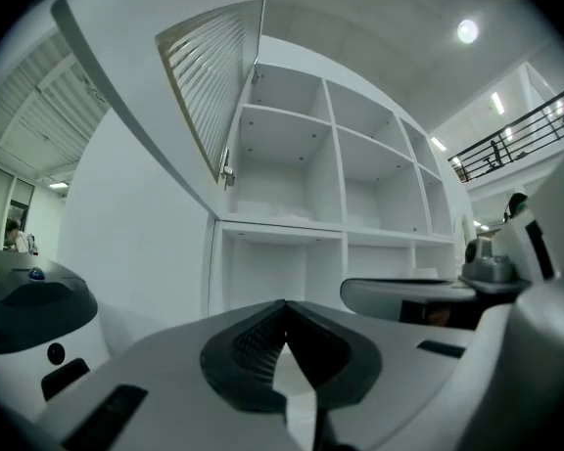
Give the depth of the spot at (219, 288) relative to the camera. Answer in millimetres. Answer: approximately 273 mm
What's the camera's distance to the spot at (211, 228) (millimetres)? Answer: approximately 263 mm
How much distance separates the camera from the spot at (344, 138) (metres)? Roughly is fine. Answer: approximately 0.43 m
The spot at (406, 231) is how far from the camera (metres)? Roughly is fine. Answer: approximately 0.50 m
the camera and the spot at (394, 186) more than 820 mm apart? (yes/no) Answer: no
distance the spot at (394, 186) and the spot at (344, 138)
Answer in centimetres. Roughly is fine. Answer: approximately 36 cm
